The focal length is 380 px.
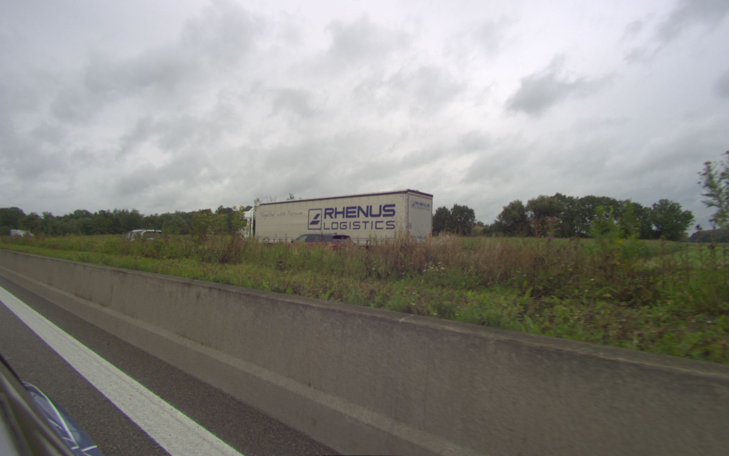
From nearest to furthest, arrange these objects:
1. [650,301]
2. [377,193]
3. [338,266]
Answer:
[650,301], [338,266], [377,193]

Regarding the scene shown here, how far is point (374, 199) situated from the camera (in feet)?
68.1

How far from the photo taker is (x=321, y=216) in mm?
23583

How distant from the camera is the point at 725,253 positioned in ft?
9.52

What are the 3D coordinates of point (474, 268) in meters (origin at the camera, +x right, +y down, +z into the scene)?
(1.23, 0.43, 4.03)

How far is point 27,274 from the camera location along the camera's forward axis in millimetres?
10774

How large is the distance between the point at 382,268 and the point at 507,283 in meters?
2.02

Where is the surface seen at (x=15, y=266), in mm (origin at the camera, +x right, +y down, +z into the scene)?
(-11210, 1246, 12356)

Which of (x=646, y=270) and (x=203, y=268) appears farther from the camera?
(x=203, y=268)

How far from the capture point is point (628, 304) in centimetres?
291

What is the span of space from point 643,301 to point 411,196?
16305 millimetres

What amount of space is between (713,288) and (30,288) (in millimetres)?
13353

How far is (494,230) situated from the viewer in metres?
4.75

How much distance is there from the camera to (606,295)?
3293 mm

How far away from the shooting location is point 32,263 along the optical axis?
10.6 metres

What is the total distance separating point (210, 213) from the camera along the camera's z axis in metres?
8.91

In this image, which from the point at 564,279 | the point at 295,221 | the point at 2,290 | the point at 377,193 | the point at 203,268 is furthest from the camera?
the point at 295,221

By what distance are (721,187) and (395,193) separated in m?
17.0

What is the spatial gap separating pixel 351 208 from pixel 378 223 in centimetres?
226

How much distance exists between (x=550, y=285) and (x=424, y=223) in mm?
15314

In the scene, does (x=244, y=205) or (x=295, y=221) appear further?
(x=295, y=221)

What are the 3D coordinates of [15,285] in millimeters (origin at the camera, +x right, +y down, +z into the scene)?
(-10272, 1705, 11341)

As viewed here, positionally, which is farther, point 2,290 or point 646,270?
point 2,290
